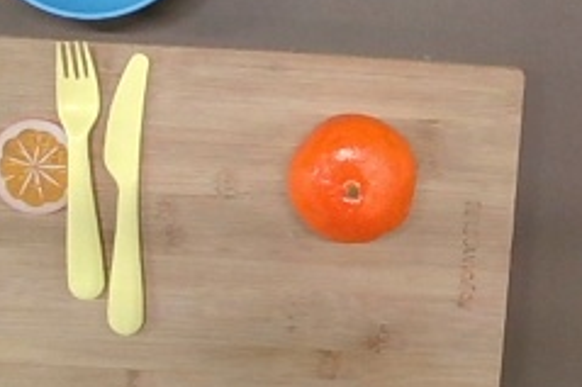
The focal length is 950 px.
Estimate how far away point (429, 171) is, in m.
0.585
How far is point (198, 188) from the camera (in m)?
0.580
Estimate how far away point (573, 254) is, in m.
0.608
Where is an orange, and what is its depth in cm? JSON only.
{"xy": [356, 166], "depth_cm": 52.5}
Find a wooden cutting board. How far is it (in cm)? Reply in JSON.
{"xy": [281, 329], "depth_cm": 59.2}
